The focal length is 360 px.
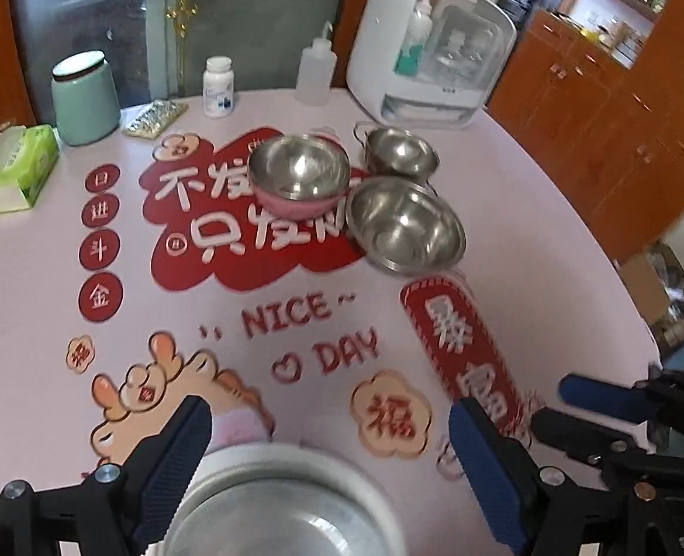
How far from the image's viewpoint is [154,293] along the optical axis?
34.2cm

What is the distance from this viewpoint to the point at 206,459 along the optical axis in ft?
0.83

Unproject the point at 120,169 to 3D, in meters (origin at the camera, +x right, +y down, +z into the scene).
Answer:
(-0.313, -0.163, 0.430)

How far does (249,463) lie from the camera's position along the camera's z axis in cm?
26.0

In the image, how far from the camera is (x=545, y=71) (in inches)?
65.00

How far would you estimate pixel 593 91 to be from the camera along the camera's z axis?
4.621 ft

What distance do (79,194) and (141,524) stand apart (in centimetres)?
48.9

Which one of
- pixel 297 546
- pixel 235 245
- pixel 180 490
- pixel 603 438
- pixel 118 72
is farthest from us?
pixel 118 72

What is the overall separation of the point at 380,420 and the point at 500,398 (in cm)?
15.2

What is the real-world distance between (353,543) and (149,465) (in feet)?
0.80

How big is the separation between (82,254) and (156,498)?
388mm

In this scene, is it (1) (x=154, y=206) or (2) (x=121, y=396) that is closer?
(2) (x=121, y=396)

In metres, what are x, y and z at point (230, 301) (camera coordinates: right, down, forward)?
(-0.115, 0.023, 0.358)

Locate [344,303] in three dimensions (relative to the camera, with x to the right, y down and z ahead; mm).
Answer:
(2, 27, 390)

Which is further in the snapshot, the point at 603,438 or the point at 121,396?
the point at 121,396

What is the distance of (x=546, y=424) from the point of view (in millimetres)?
136

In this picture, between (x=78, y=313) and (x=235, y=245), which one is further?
(x=235, y=245)

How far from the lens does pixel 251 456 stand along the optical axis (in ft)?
0.86

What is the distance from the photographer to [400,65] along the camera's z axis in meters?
0.53

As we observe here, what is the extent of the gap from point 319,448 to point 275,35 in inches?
27.12

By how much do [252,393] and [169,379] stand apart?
81 millimetres

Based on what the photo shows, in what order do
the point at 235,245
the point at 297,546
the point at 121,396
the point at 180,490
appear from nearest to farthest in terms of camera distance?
the point at 180,490 → the point at 297,546 → the point at 121,396 → the point at 235,245

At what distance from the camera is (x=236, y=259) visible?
1.275ft
